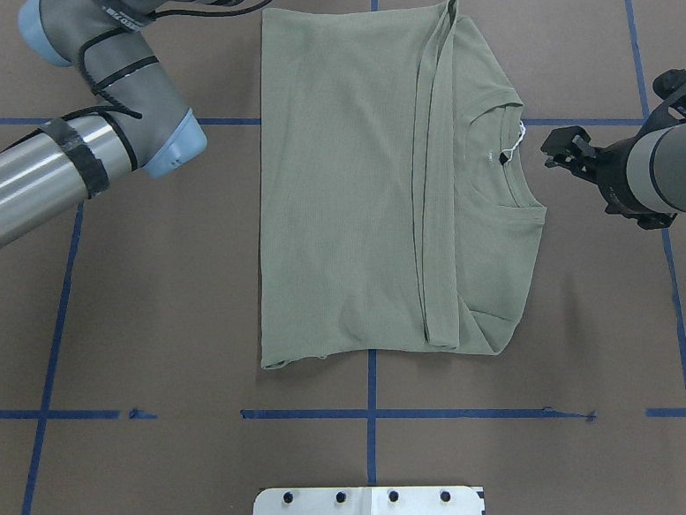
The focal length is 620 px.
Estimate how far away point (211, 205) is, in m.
0.854
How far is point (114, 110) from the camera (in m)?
0.615
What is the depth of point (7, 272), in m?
0.818
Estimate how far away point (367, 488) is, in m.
0.703
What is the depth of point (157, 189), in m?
0.857
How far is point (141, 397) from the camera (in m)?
0.761
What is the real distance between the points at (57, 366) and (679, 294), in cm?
80.3
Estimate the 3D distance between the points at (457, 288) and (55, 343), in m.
0.518
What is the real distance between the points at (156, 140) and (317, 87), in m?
0.311
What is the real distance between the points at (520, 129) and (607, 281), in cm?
24.3
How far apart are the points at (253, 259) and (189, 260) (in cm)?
8.6
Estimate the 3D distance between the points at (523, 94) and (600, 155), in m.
0.319
